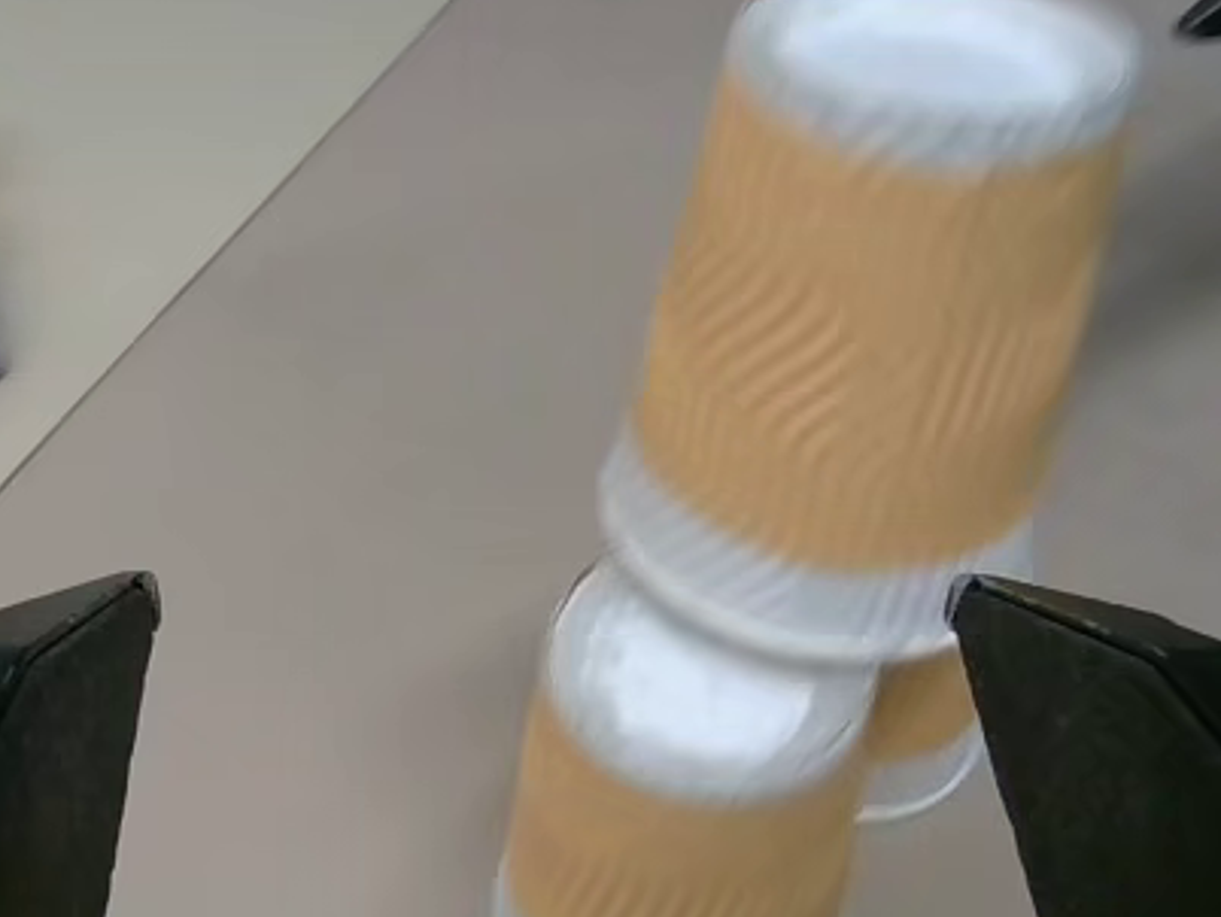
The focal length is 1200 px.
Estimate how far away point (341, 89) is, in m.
0.536
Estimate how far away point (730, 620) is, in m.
0.183
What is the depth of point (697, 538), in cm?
18.4
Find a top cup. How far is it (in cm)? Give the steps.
Pixel: (879, 308)
Endpoints: (671, 258), (1072, 356)
Apparent span = √((1072 − 671)² + (356 − 258)²) = 413 px
Physical span ≈ 5.6 cm
Depth = focal length × physical span / apparent span = 1200 × 5.6 / 413 = 16.3 cm
